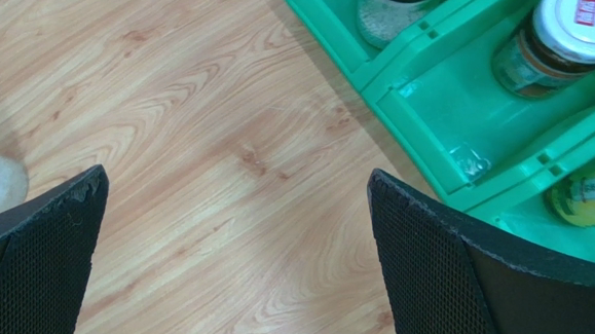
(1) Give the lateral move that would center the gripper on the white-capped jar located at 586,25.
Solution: 225 mm to the right, approximately.
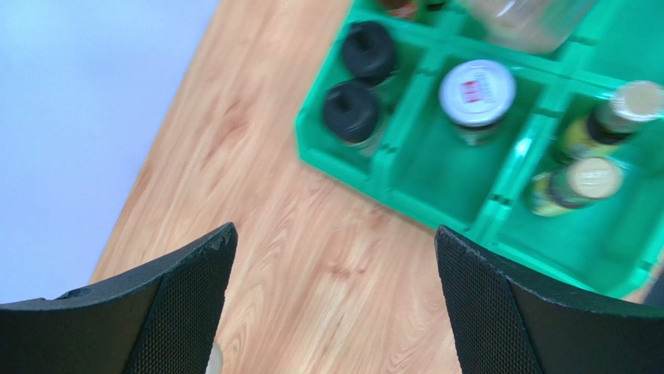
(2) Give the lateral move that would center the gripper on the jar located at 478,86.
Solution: 129 mm to the right, approximately.
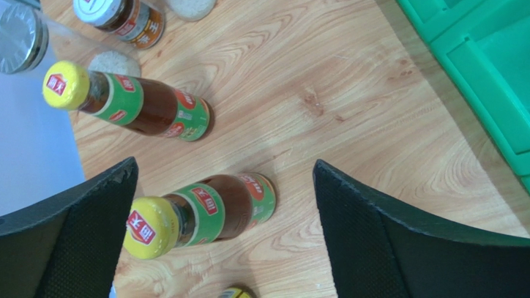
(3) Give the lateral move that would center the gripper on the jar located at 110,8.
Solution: 125 mm to the left, approximately.
